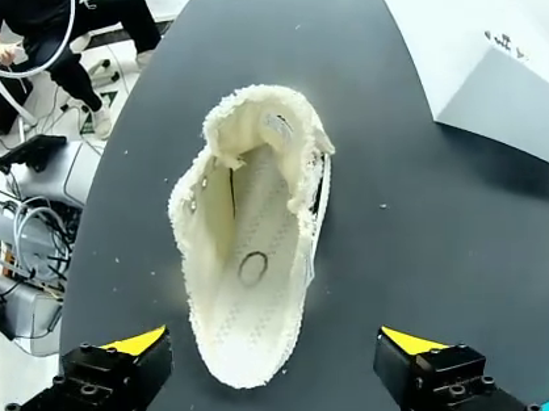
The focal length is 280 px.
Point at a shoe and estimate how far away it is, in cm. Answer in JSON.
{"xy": [250, 201], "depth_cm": 24.6}
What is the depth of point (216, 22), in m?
0.33
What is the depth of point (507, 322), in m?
0.23
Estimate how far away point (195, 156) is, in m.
0.27
